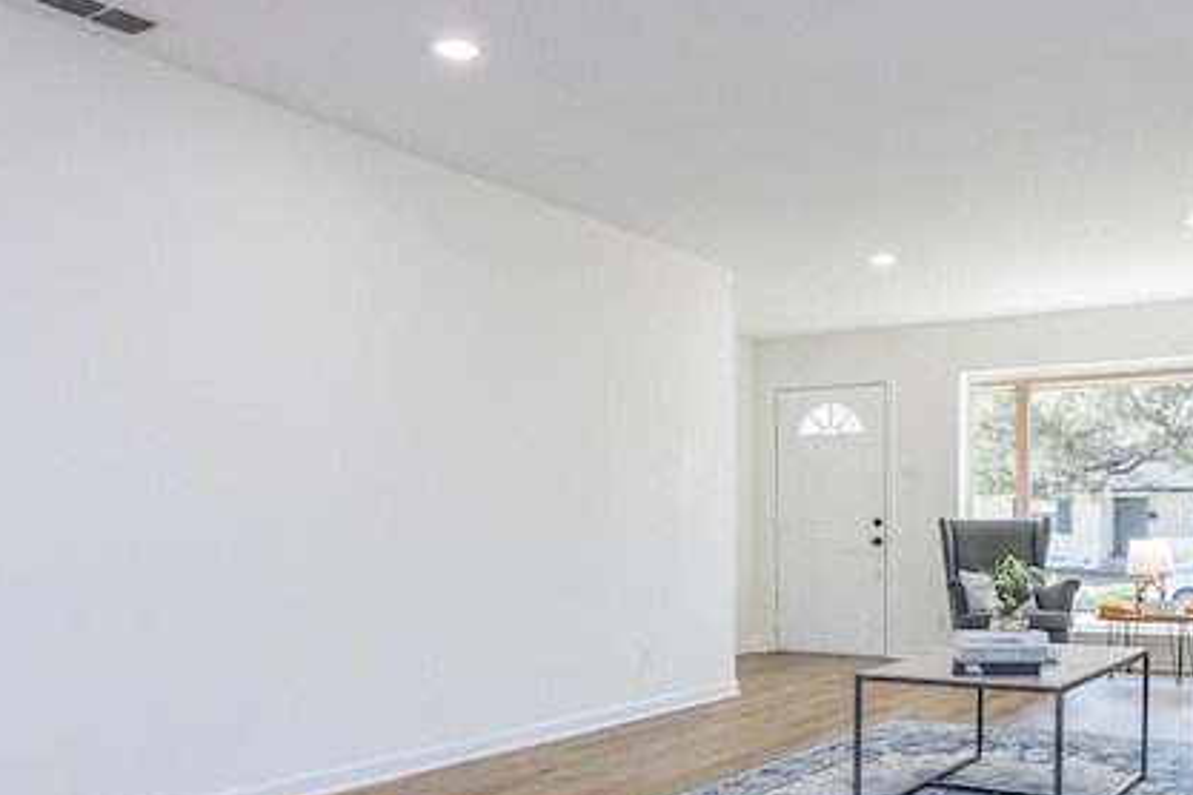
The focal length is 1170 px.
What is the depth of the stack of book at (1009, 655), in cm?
376.8
